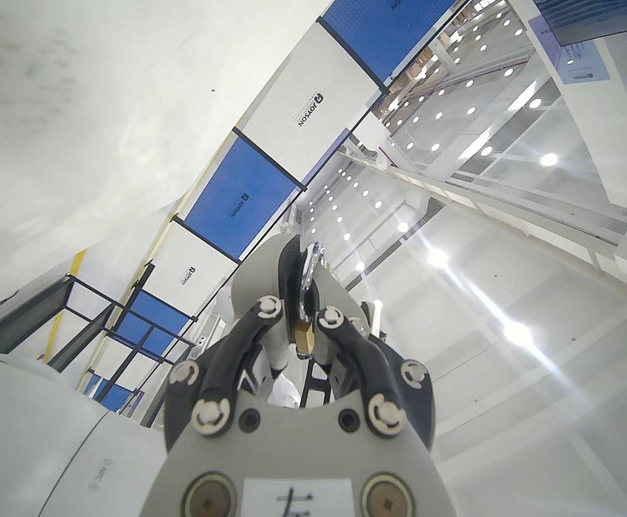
> whether the spot at pixel x=219, y=35 is farther from the viewer than the spot at pixel x=452, y=447
A: No
B: Yes
A
> Compute the depth of the spot at pixel x=381, y=182 in camera coordinates.
A: 6.83m
B: 10.98m
B
> Find the distance between the spot at pixel x=446, y=288 and the camera.
A: 4.71m
B: 7.34m
C: 3.02m
D: 1.94m
B
